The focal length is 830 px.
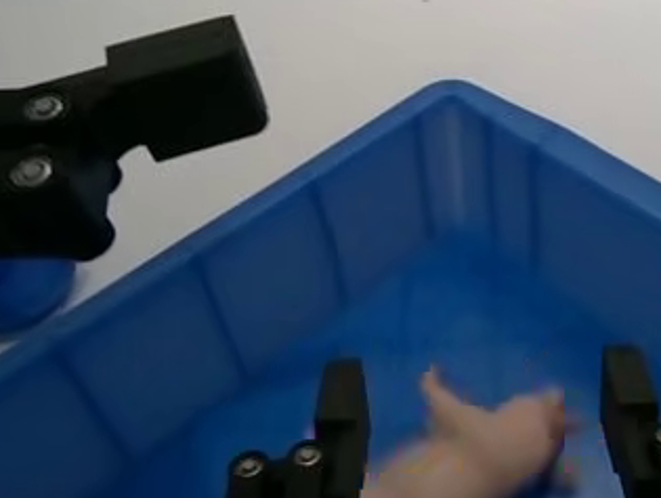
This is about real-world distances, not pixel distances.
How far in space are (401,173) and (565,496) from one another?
0.128 m

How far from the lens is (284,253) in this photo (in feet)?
0.957

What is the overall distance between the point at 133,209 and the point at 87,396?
0.147m

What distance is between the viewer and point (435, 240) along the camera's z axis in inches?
13.53

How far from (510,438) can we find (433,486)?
0.101ft

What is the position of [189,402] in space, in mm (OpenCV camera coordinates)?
(-47, 52, 301)

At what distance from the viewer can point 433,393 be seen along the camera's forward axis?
27.9cm

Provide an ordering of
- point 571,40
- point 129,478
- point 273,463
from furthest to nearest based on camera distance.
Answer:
point 571,40 > point 129,478 > point 273,463

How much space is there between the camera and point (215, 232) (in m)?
0.273

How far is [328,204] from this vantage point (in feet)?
0.966

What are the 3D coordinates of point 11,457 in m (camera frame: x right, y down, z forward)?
(-0.092, 0.060, 0.264)

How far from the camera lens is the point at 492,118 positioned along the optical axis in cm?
29.2

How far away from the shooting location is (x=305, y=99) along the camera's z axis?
1.433 feet

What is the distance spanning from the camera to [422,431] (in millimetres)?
291

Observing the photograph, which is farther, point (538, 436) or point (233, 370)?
point (233, 370)

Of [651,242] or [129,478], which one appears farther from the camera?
[129,478]

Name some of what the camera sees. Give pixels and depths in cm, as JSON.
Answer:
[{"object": "small fuzzy blue ball", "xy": [5, 293], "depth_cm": 34.1}, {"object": "pig", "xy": [464, 465], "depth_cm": 25.3}]

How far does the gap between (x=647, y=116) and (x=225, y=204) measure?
0.682 ft
